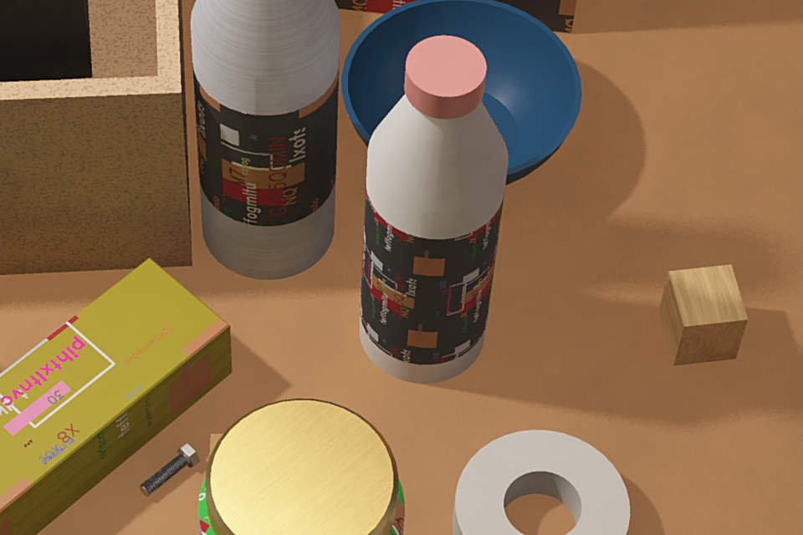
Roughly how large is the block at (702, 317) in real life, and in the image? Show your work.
Actual size ~ 4.1 cm
Edges: (697, 268), (708, 361)
Apparent size = sqrt((708 - 697)**2 + (361 - 268)**2) = 94 px
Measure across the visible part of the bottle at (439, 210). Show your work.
Actual size ~ 5.4 cm
Edges: (365, 201), (500, 218)
Apparent size = sqrt((500 - 365)**2 + (218 - 201)**2) = 136 px
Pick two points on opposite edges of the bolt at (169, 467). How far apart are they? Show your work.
Actual size ~ 2.8 cm
Edges: (140, 488), (195, 450)
Apparent size = sqrt((195 - 140)**2 + (488 - 450)**2) = 67 px
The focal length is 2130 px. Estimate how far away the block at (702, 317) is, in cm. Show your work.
Distance = focal length * actual size / apparent size = 2130 * 4.1 / 94 = 92.9 cm
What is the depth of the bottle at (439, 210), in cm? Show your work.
Distance = focal length * actual size / apparent size = 2130 * 5.4 / 136 = 84.6 cm
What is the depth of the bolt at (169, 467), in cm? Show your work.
Distance = focal length * actual size / apparent size = 2130 * 2.8 / 67 = 89.0 cm
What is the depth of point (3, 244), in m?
0.927
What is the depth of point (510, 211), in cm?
97.7
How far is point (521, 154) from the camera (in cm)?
98.8
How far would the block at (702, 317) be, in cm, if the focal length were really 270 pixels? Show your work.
Distance = focal length * actual size / apparent size = 270 * 4.1 / 94 = 11.8 cm
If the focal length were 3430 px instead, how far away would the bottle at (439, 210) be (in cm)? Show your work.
Distance = focal length * actual size / apparent size = 3430 * 5.4 / 136 = 136.2 cm
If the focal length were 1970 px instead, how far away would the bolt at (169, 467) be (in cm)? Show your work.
Distance = focal length * actual size / apparent size = 1970 * 2.8 / 67 = 82.3 cm
